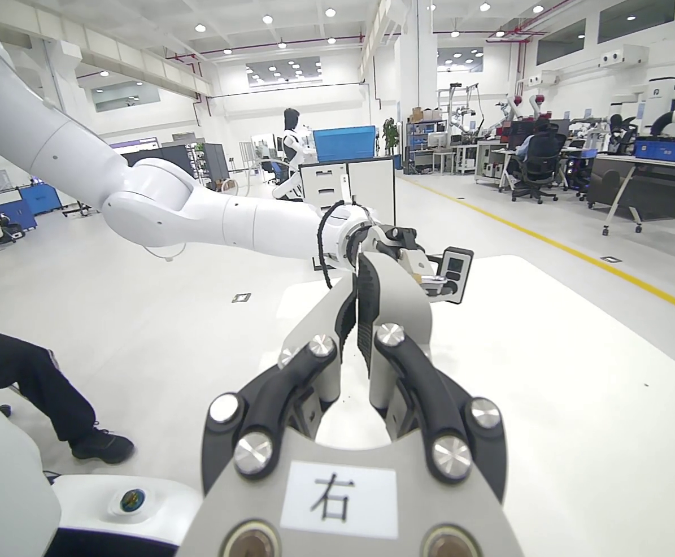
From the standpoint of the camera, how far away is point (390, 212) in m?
1.964

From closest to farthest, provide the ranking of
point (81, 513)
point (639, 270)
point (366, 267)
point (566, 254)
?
1. point (366, 267)
2. point (81, 513)
3. point (639, 270)
4. point (566, 254)

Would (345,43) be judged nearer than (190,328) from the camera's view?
No

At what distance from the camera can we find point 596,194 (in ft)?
8.682

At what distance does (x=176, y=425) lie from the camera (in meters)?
1.172

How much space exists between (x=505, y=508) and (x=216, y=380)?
1421 mm

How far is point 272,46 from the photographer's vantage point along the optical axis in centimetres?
507.8

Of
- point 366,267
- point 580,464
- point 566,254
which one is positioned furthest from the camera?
point 566,254

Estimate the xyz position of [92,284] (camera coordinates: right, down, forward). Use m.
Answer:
(-2.468, 0.060, 2.634)

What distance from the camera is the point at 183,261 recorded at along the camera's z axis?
2.960 m

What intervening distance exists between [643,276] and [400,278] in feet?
8.182

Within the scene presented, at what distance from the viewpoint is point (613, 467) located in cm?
22.8

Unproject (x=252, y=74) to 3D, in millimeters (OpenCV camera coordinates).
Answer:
(-1726, -4204, 5277)

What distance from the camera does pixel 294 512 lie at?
5.0cm

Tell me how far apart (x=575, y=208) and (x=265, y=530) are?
3992 mm

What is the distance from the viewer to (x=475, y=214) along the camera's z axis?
3.188m

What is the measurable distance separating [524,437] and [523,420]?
0.88 inches

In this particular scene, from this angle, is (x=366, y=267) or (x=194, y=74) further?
(x=194, y=74)

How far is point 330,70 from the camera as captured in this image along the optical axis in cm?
528.2

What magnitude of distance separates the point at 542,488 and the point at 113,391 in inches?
73.11

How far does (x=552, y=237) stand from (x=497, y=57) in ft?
16.619

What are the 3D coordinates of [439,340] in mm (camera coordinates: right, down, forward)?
(166, 97, 431)

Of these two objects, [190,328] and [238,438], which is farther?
[190,328]
